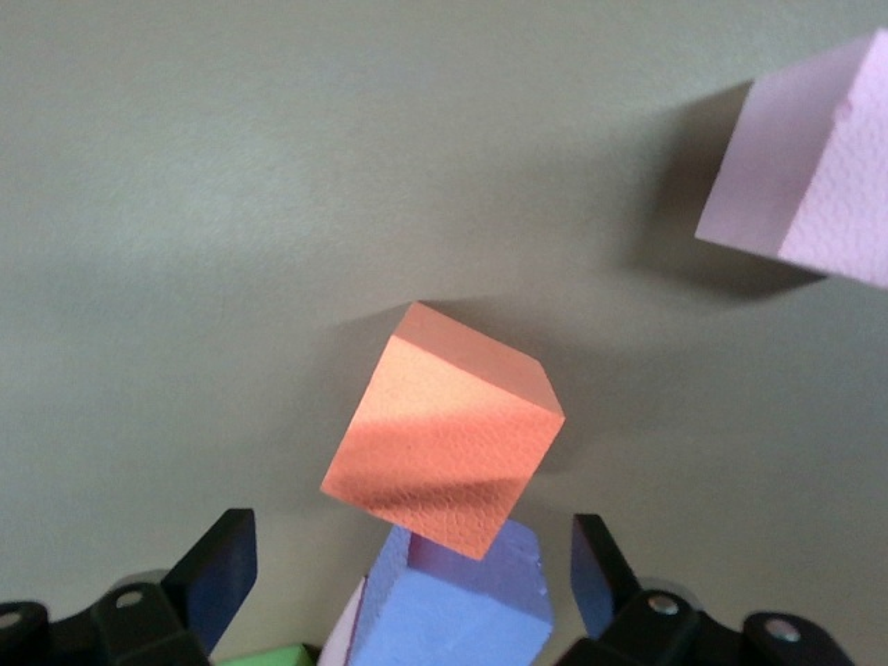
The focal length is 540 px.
When the light blue block at (439, 607) is moved to the pink block at (799, 190), does it go right or left in the photo? right
To widen the gap from the light blue block at (439, 607), which vertical direction should the gripper move in the picture? up
In comparison with the pink block at (799, 190), is the orange block at (458, 419) positioned left or right in the photo? left
Assuming the orange block at (458, 419) stays put, should the pink block at (799, 190) be carried down or up in the picture to reach it? down
Picture the gripper moving 5.5 centimeters forward the way it points: would its fingertips end up past the light blue block at (439, 607)? (yes/no) yes
